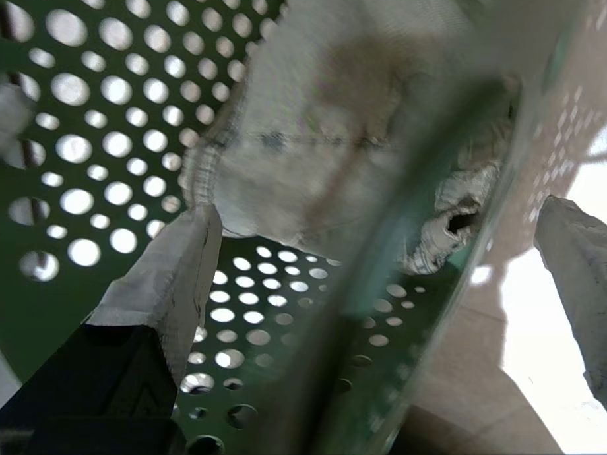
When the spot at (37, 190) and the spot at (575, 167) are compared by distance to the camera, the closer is the spot at (37, 190).
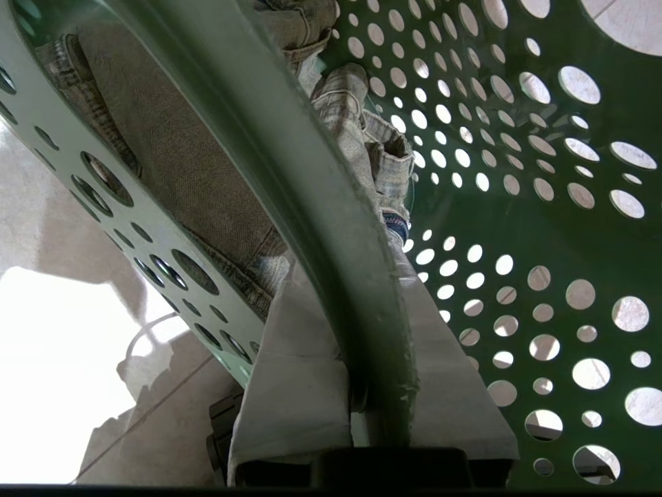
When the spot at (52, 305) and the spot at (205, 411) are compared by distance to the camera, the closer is the spot at (52, 305).
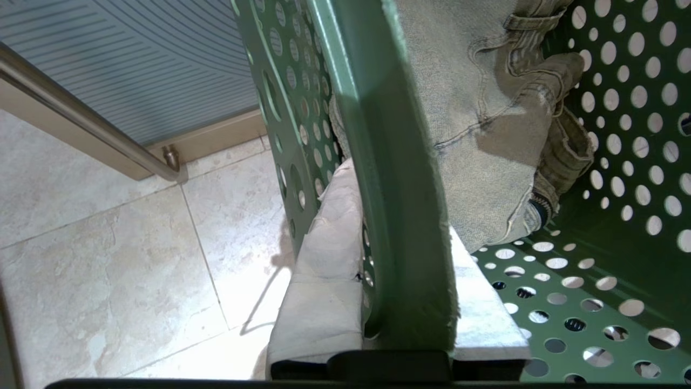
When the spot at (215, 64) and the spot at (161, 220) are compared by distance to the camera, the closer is the spot at (215, 64).
